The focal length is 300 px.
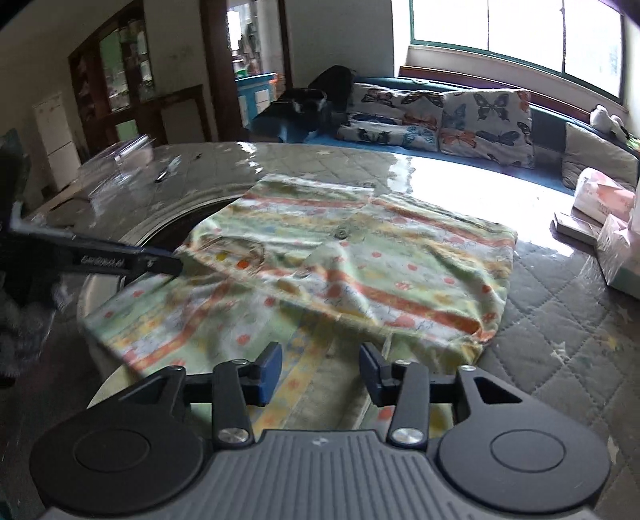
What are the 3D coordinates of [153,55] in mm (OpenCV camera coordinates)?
(-1703, -2280, 2046)

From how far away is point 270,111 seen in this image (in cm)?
138.0

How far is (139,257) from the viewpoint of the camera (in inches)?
7.54

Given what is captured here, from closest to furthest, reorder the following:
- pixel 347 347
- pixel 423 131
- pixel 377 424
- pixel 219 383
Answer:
pixel 219 383 → pixel 377 424 → pixel 347 347 → pixel 423 131

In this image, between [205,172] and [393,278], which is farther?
[205,172]

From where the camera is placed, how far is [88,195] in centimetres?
47.6

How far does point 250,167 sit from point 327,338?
0.38 metres

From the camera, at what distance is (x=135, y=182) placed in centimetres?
49.6

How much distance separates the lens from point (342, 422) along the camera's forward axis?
0.15 meters

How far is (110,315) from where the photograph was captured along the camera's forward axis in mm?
209

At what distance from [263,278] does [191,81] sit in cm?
288.3

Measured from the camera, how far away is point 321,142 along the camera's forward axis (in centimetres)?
153.5

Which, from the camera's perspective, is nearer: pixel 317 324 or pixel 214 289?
pixel 317 324

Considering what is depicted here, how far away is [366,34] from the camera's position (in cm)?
147.3

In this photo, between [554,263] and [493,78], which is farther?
[493,78]

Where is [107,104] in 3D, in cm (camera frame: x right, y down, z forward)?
(-311.8, -254.5, 297.6)

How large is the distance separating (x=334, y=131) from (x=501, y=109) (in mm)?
1021

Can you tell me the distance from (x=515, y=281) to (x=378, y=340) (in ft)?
0.52

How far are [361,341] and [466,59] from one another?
8.527 ft

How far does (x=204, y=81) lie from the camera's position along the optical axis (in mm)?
2121

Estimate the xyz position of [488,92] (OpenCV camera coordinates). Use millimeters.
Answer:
(964, -1060, 1257)

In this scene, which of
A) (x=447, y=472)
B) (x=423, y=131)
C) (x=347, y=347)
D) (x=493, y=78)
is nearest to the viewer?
(x=447, y=472)

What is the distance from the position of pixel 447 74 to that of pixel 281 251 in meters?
2.16
